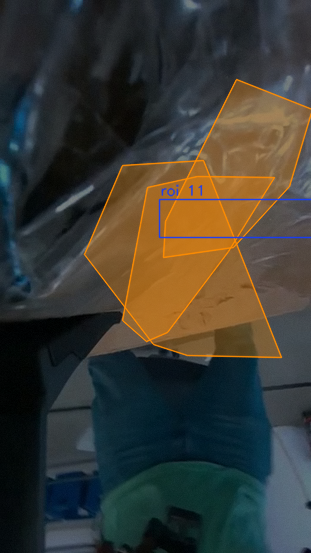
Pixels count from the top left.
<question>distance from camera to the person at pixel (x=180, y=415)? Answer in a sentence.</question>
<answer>Its depth is about 82.4 cm.</answer>
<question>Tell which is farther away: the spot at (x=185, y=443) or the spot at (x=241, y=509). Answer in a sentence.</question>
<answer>The spot at (x=185, y=443) is deeper.</answer>
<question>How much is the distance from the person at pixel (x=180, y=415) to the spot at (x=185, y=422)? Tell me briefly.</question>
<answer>approx 2.5 cm</answer>
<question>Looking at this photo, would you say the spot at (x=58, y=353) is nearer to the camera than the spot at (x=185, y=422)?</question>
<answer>Yes.</answer>
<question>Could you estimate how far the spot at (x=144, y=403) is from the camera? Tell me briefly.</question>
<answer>Somewhere near 84.8 cm.</answer>
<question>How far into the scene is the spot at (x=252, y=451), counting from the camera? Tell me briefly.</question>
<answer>72.9 cm or so.</answer>
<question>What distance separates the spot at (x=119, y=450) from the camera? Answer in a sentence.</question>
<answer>The camera is 76.3 cm from the spot at (x=119, y=450).</answer>
